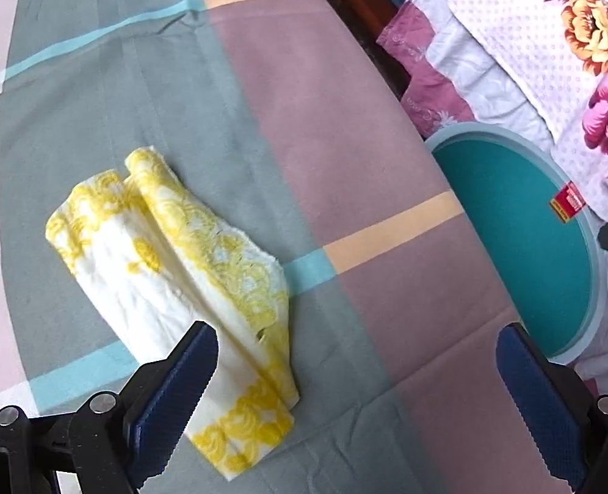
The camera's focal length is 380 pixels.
Operator: Where in the image can you see the bin?
Robot: 518,228
Operator: how far away is the yellow patterned napkin seen at 182,283 from the camera in this shot
Use cm. Leave out the unit.
Robot: 14.3
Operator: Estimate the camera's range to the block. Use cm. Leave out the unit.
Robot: Not found.
Operator: Give the pixel coordinates of the tabletop.
Robot: 304,87
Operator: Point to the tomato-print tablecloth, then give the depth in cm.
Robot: No tomato-print tablecloth in view.
